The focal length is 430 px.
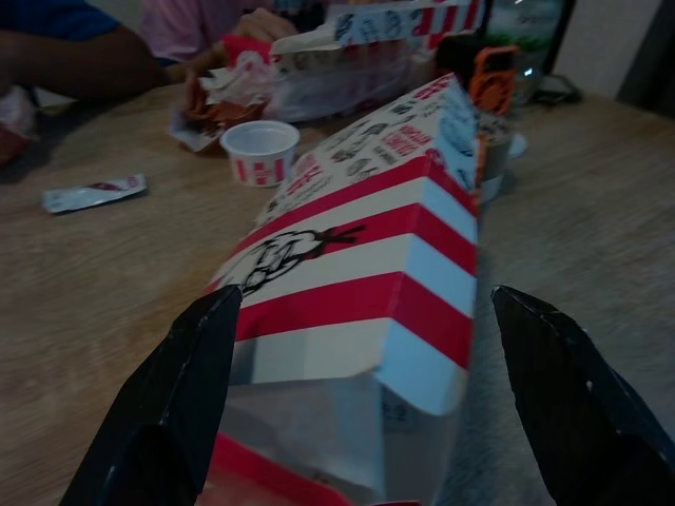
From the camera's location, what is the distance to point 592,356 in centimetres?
7.6

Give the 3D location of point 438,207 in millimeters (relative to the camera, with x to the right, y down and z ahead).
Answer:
(31, -15, 139)

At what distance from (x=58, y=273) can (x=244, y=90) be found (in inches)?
10.99

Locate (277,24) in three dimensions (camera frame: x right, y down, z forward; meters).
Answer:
(-0.079, -0.278, 0.516)

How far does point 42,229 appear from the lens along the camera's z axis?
339 millimetres

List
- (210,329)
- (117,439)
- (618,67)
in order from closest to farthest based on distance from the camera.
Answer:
(117,439), (210,329), (618,67)

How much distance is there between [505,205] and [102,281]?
33.3 centimetres

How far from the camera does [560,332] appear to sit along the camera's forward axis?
0.268 feet

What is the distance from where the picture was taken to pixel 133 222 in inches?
13.75

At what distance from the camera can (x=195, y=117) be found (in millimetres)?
454

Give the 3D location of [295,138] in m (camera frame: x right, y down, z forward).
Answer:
(-0.044, -0.108, 0.402)

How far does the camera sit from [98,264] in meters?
0.309

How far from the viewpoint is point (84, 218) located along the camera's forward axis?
1.151 feet

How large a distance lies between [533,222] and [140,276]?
1.035ft

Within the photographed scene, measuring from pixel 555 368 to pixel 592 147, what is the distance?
0.488m

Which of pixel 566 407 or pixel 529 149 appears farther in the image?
pixel 529 149

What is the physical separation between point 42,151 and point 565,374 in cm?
52.5

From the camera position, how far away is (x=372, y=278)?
112 millimetres

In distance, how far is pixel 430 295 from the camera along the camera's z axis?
4.32 inches

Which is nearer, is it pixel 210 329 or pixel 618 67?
pixel 210 329

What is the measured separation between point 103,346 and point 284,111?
314mm

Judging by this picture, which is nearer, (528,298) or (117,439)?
(117,439)

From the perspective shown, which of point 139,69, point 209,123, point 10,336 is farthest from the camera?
point 139,69
